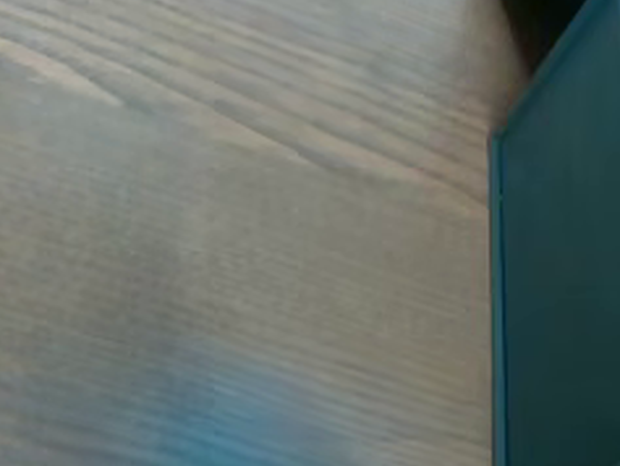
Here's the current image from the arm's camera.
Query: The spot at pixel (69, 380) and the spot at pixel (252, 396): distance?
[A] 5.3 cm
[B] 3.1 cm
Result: [A] 5.3 cm
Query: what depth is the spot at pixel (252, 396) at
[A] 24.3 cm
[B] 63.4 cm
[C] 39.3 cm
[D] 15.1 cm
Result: [A] 24.3 cm
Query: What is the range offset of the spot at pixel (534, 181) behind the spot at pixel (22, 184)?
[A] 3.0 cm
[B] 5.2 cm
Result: [B] 5.2 cm
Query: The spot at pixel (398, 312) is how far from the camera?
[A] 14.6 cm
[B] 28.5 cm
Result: [B] 28.5 cm
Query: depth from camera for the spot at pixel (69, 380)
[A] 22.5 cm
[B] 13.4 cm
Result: [A] 22.5 cm
